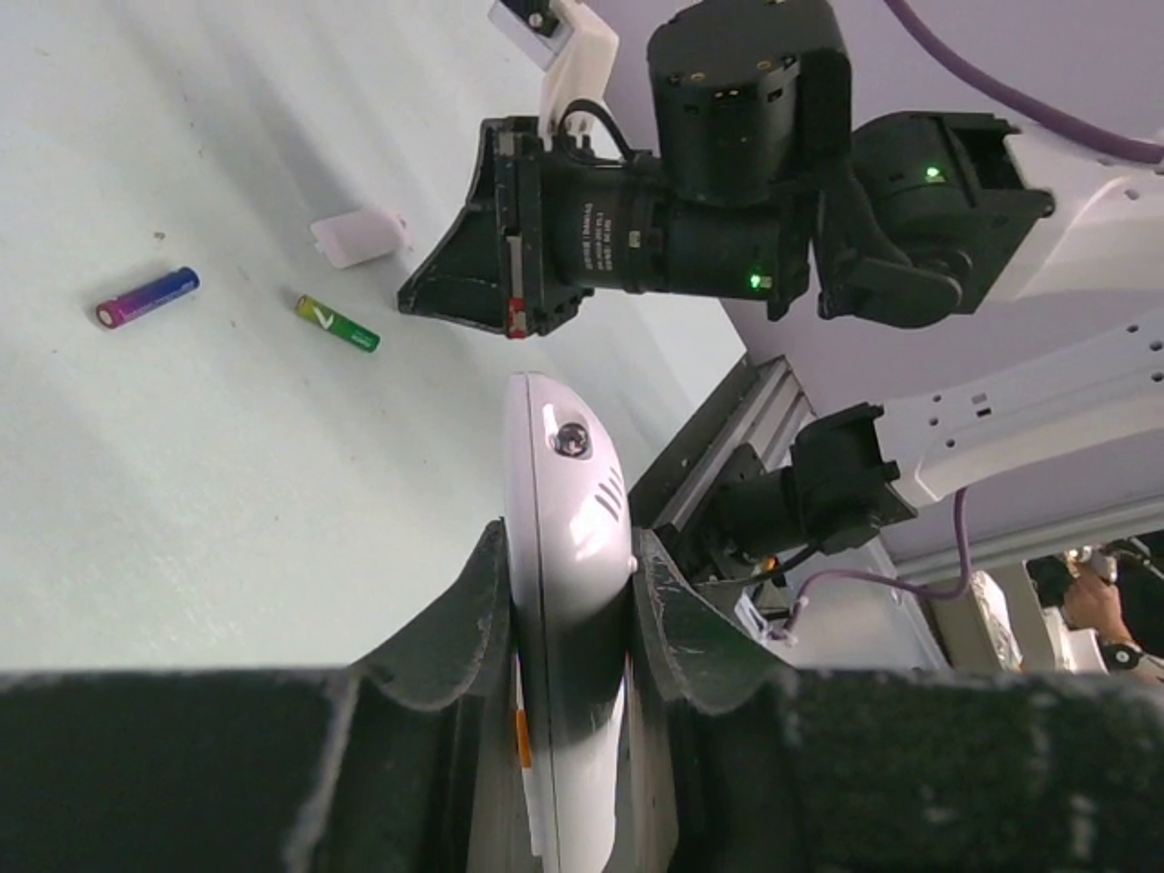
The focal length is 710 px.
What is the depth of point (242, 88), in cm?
37.1
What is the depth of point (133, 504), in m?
0.26
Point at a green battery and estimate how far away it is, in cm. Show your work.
Location: (310, 308)
Edge pixels: (297, 302), (377, 346)
Size in the image = √((377 - 297)² + (346 - 302)²) = 91 px
Physical size ≈ 4.3 cm
Distance from the camera = focal length · physical size / size in the image = 710 · 4.3 / 91 = 33.5 cm
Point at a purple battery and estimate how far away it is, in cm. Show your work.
Location: (128, 308)
Edge pixels: (98, 320), (195, 273)
Size in the image = √((195 - 98)² + (320 - 273)²) = 108 px
Physical size ≈ 4.4 cm
Distance from the camera = focal length · physical size / size in the image = 710 · 4.4 / 108 = 28.9 cm
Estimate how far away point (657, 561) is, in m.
0.12
